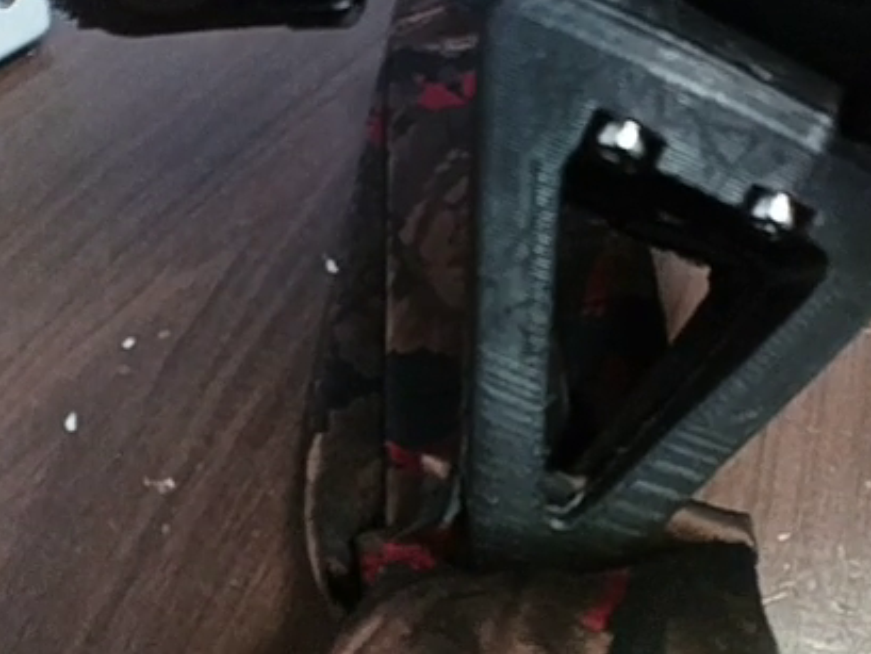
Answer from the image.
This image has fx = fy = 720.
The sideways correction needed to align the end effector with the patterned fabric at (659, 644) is 1.2 centimetres right.
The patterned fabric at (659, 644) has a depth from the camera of 7.1 centimetres.
